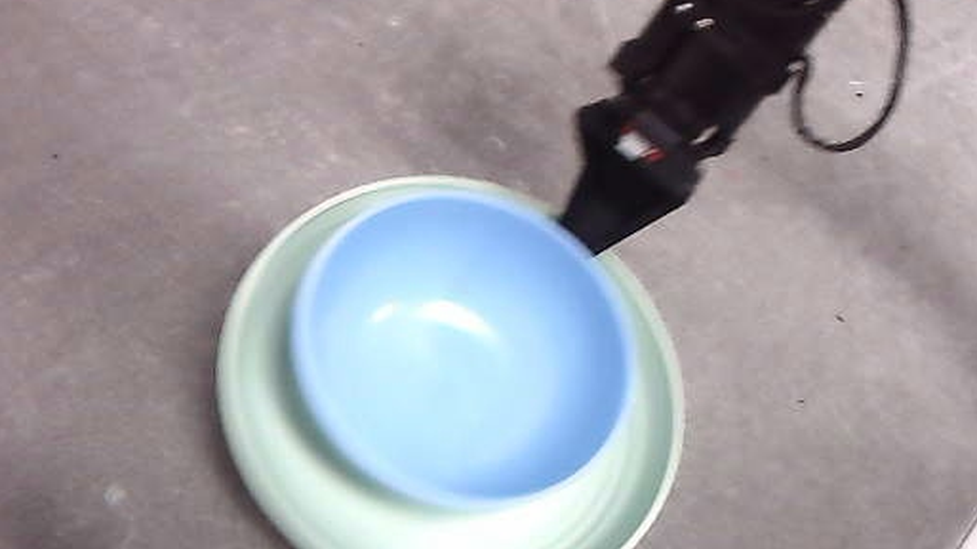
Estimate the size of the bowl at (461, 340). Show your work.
Physical size ≈ 14.2 cm
Edge pixels: (395, 201), (524, 496)
Apparent size = √((524 − 395)² + (496 − 201)²) = 322 px
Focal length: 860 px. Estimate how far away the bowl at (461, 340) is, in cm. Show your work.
Depth = focal length × physical size / apparent size = 860 × 14.2 / 322 = 37.9 cm
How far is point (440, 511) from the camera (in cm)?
36.1
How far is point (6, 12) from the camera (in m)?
0.557
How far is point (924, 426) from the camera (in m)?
0.502
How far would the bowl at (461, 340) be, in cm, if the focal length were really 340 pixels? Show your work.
Depth = focal length × physical size / apparent size = 340 × 14.2 / 322 = 15.0 cm
